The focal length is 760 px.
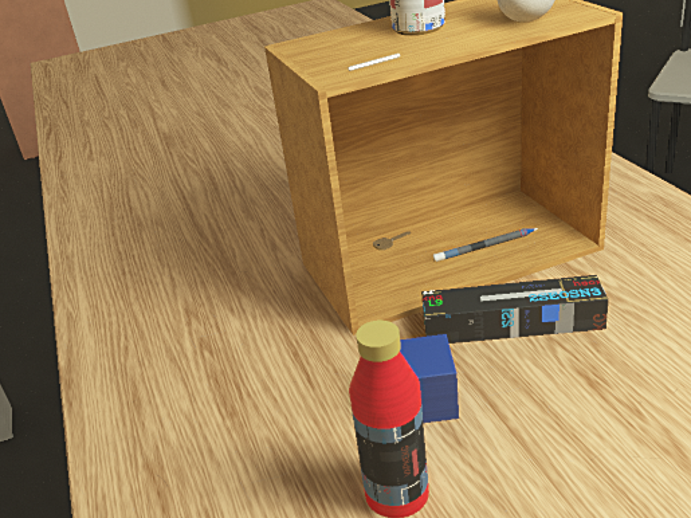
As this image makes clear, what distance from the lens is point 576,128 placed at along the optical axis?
0.848 metres

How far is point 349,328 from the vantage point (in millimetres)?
804

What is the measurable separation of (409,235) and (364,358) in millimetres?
425

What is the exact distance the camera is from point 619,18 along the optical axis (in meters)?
0.739

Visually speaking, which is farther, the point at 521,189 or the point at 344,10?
the point at 344,10

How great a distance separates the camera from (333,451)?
66.4 cm

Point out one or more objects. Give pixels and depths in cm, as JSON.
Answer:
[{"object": "bottle", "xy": [388, 424], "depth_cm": 54.2}, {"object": "pen", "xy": [482, 244], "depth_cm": 89.1}, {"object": "box", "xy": [515, 309], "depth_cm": 74.5}]

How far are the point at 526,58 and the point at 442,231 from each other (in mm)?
224

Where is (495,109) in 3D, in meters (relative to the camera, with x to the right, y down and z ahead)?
(0.181, -0.180, 0.930)

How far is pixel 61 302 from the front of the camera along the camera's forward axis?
922 mm

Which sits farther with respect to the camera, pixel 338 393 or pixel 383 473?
pixel 338 393

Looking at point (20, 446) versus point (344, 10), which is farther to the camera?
point (20, 446)

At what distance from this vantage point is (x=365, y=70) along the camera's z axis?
2.265 feet

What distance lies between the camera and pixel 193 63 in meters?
1.678

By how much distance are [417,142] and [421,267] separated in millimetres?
151

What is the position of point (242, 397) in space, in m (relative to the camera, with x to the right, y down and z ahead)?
(-0.100, 0.135, 0.737)

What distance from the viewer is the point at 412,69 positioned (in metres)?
0.683

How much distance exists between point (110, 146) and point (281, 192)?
0.400 meters
